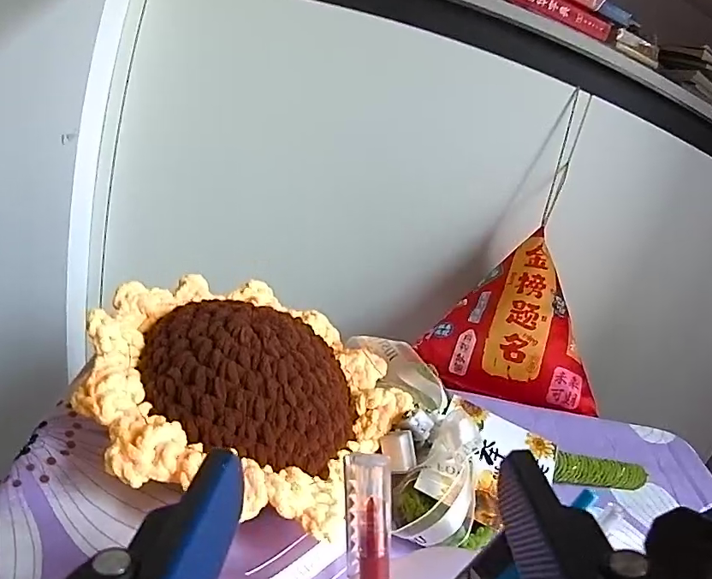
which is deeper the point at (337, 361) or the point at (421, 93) The point at (421, 93)
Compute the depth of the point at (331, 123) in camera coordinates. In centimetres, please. Approximately 55.8 cm
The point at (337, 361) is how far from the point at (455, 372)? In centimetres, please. Approximately 23.1 cm
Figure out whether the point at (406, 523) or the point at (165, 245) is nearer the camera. The point at (406, 523)
